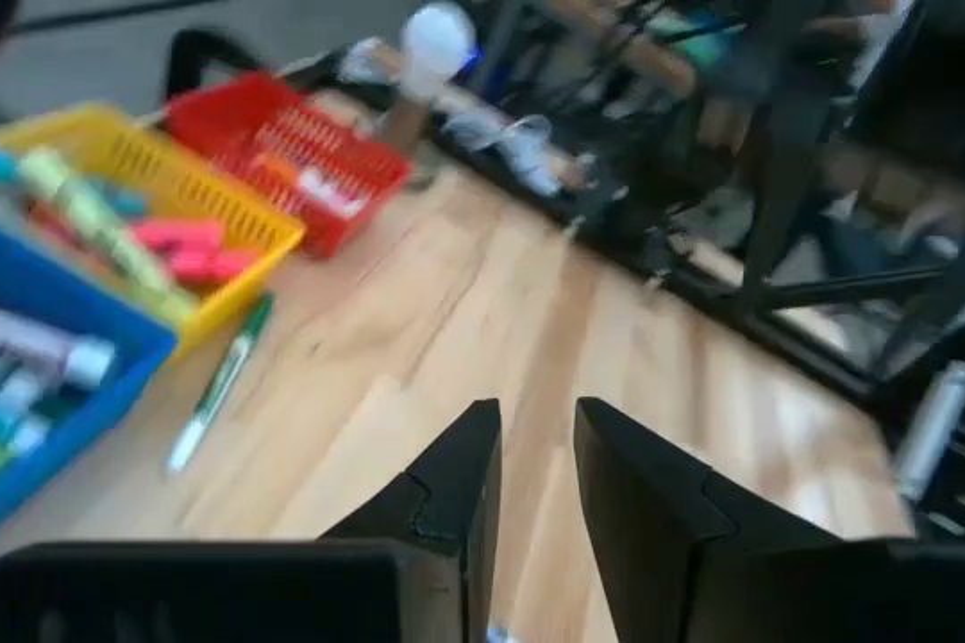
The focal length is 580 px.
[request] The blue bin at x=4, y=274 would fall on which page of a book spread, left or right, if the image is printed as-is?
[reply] left
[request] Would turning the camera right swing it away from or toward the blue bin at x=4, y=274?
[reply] away from
